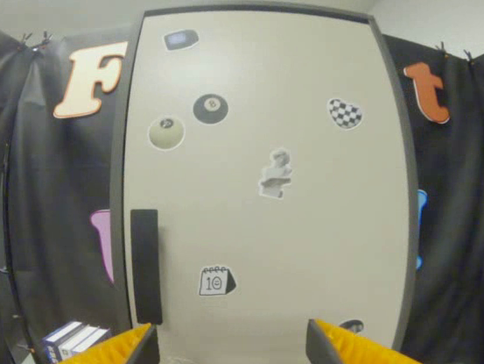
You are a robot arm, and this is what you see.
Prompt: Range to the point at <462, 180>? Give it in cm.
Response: about 70.4 cm

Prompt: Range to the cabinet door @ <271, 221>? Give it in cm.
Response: about 26.9 cm

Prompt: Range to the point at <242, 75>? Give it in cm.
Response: about 29.4 cm

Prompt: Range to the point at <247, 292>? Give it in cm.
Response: about 25.7 cm

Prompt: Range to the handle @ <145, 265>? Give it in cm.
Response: about 24.3 cm

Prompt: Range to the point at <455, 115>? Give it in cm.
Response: about 74.2 cm

